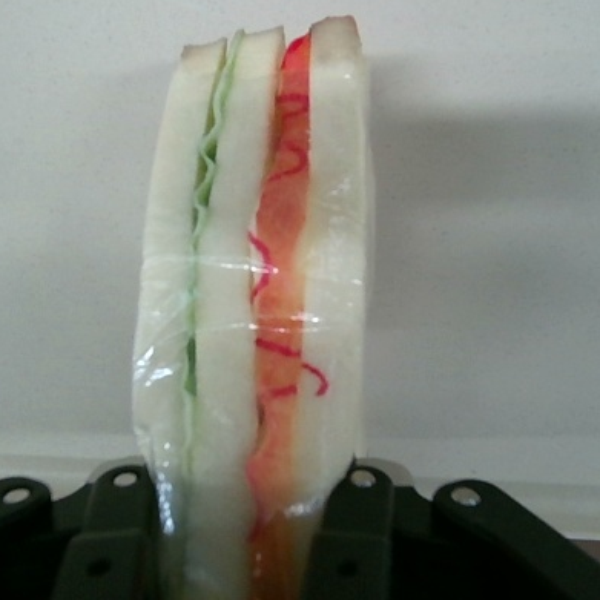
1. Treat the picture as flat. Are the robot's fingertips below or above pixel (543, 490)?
above
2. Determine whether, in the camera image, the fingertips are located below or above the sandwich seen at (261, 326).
below
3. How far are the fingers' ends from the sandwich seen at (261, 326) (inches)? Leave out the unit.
2.4
